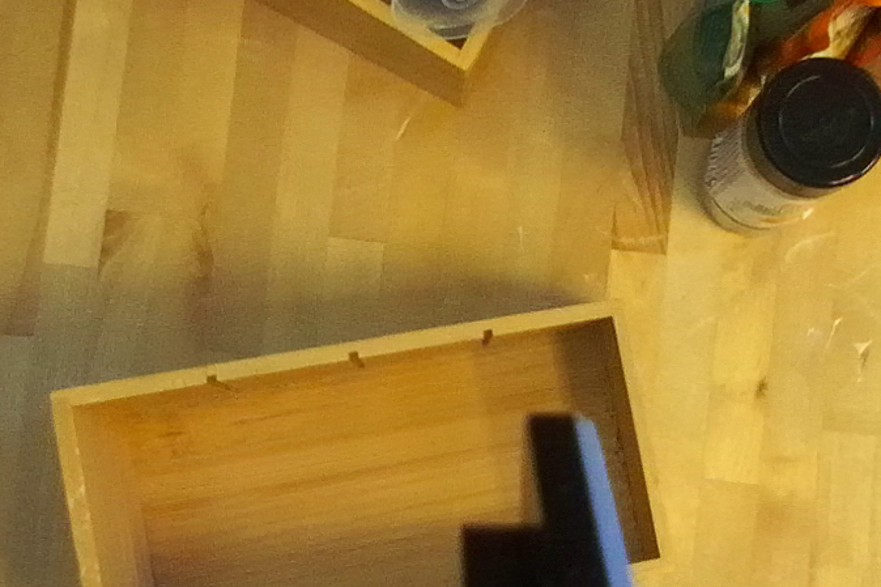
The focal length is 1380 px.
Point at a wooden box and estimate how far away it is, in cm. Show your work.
Pixel: (281, 479)
Endpoints: (74, 543), (636, 440)
Size in the image = sqrt((636 - 74)^2 + (543 - 440)^2) = 571 px
True size: about 26.3 cm
Distance = focal length * true size / size in the image = 1380 * 26.3 / 571 = 63.6 cm
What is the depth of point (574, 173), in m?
0.69
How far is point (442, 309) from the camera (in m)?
0.68
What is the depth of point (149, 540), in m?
0.67
